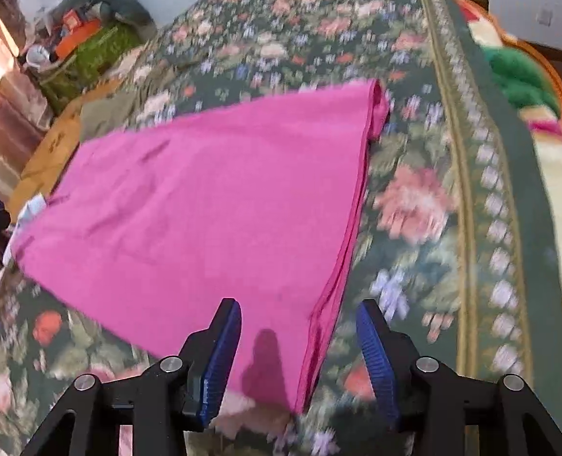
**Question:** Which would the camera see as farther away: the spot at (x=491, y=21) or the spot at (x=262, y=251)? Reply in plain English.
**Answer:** The spot at (x=491, y=21) is the farther one.

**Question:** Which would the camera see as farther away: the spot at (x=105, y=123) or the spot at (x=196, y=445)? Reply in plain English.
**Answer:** The spot at (x=105, y=123) is the farther one.

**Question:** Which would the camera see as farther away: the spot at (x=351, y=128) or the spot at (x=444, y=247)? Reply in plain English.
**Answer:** The spot at (x=351, y=128) is the farther one.

